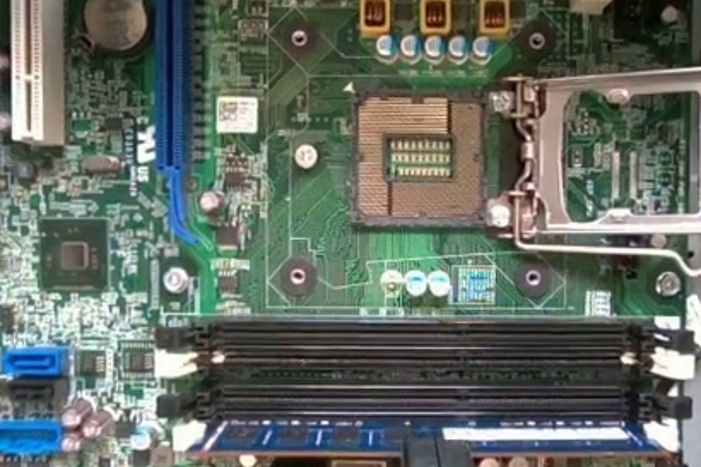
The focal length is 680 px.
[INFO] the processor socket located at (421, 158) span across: 4.0 centimetres
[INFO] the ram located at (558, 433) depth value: 19.9 centimetres
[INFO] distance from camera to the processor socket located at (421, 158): 21.4 centimetres
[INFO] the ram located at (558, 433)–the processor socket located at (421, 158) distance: 9.3 centimetres
